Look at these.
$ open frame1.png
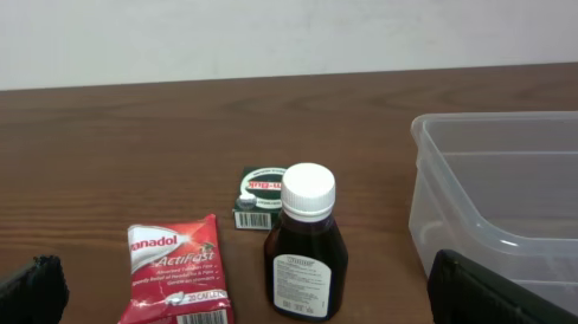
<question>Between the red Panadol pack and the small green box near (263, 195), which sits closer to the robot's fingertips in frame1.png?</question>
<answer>The red Panadol pack</answer>
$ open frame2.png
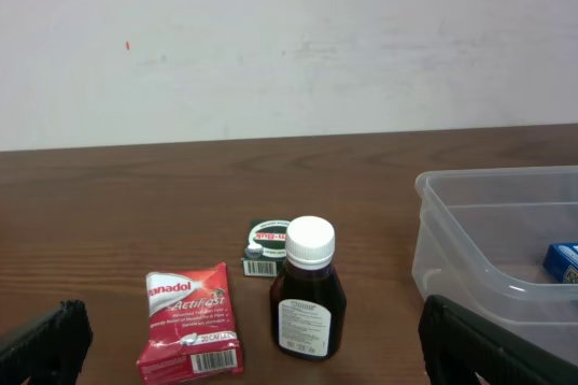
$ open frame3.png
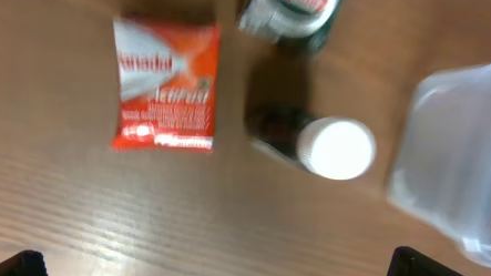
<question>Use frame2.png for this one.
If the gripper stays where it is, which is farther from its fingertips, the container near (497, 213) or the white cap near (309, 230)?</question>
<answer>The container</answer>
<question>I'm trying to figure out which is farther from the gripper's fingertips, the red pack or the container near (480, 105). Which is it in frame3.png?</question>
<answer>The container</answer>
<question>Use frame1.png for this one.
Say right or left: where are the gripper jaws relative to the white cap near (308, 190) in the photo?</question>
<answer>Left</answer>
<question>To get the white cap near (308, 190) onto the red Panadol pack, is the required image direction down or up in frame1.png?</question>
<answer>Down</answer>
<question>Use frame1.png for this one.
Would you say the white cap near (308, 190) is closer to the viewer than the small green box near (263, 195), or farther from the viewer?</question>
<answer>Closer</answer>
